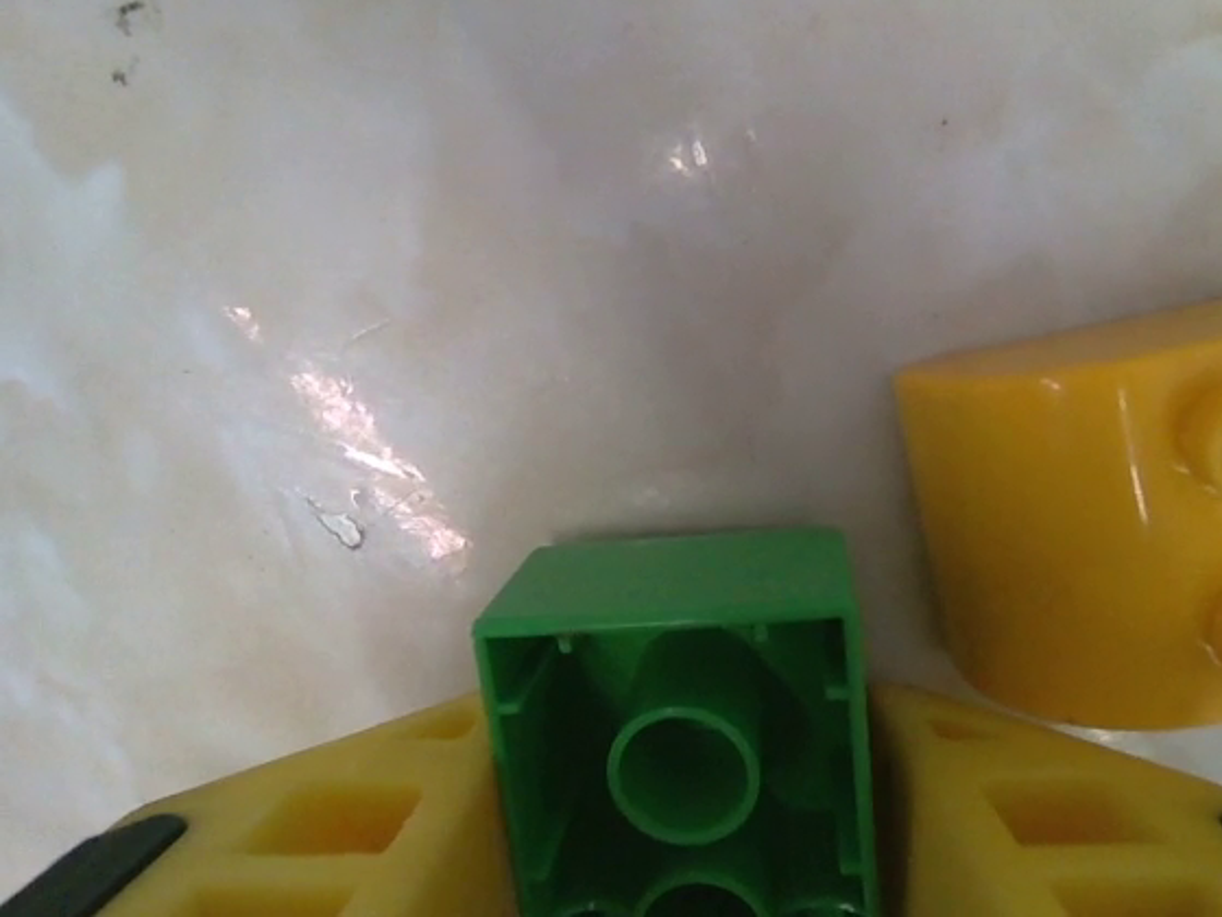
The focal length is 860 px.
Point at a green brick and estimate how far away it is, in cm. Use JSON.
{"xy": [671, 682], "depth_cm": 7.2}
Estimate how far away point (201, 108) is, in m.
0.088
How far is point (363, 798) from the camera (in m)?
0.070
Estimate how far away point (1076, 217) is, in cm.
8.1
